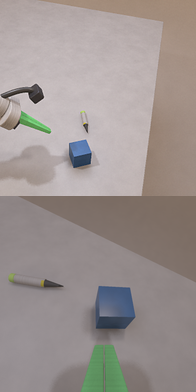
Query: Work out how far the cube seen at <114, 307> is from the camera's viewpoint.
Result: Relative to the camera, the cube seen at <114, 307> sits at a depth of 19.1 centimeters.
Query: Which is closest to the camera between the marker seen at <31, 281> and the spot at pixel <10, 199>?
Result: Depth-wise, of the marker seen at <31, 281> and the spot at pixel <10, 199>, the nearer is the marker seen at <31, 281>.
Query: So which is further, the spot at pixel <7, 296> or the spot at pixel <68, 344>?
Result: In this photo, of the spot at pixel <7, 296> and the spot at pixel <68, 344>, the more distant one is the spot at pixel <7, 296>.
Query: In this picture, how far from the camera is the spot at pixel <105, 226>?
Result: The spot at pixel <105, 226> appears at a camera distance of 169.6 centimeters.
Query: How far is the marker seen at <31, 281> away from the spot at pixel <105, 226>?
Result: The distance separating the marker seen at <31, 281> and the spot at pixel <105, 226> is roughly 168.8 centimeters.
